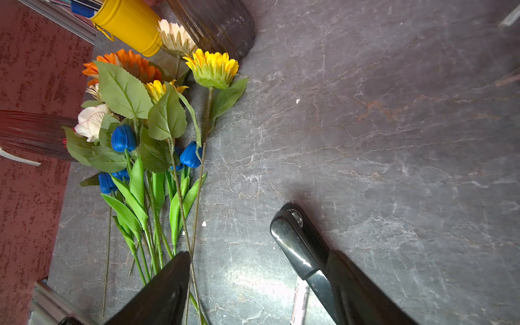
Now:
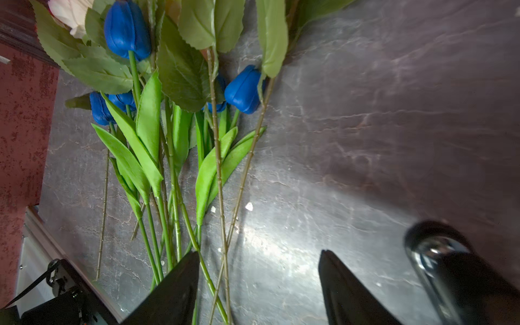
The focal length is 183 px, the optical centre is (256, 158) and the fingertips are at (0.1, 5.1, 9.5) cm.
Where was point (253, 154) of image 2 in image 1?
[201, 190]
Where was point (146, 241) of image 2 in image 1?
[140, 272]
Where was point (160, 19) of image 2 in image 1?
[140, 129]
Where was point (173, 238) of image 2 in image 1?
[158, 262]
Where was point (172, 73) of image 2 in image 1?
[148, 155]
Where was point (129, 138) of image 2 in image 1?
[126, 195]
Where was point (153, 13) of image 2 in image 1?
[136, 127]
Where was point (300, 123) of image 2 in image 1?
[224, 167]
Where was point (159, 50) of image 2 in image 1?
[140, 144]
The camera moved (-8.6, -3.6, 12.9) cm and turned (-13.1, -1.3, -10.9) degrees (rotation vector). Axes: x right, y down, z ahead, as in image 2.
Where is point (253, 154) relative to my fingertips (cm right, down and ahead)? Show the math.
Same point in image 1: (201, 190)
Lens distortion: small
With the camera's turn undone = (201, 190) rotated by (13.1, 1.3, 10.9) degrees = (205, 138)
Shift in x = 205 - 253 = -48 px
Pixels from centre = 205 - 256 = -51 px
Depth = (focal length * move right - pixels from centre * move ahead) / shift = (183 * (-8.6) - (-51) * 12.9) / (-48) = (-1573.8 - (-657.9)) / (-48) = -915.9 / (-48) = 19.1 cm
Right of the camera = (x - centre x) * depth / focal length = (253 - 256) * 19.1 / 183 = -0.3 cm
Down from the camera = (y - centre y) * depth / focal length = (154 - 158) * 19.1 / 183 = -0.4 cm
Offset = (right, down, depth) - fingertips = (-0.3, -0.4, 19.1) - (0.1, 5.1, 9.5) = (-0.4, -5.5, 9.6) cm
Between the fingers? no
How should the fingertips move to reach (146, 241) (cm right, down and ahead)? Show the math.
Same point in image 1: (140, 272)
Lens distortion: small, but non-square pixels can throw off triangulation
Depth by eye ~ 23.7 cm
Right of the camera ~ -14.3 cm
Down from the camera ~ 10.0 cm
Offset = (right, down, depth) - fingertips = (-14.3, 10.0, 23.7) - (0.1, 5.1, 9.5) = (-14.4, 4.9, 14.2) cm
Between the fingers? no
